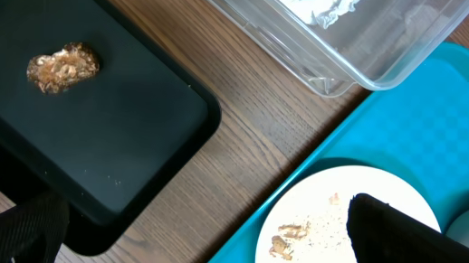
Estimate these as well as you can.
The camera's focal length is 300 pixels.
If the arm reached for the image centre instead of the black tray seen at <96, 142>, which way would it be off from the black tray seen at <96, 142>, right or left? Right.
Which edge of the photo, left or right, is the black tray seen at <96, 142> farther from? Right.
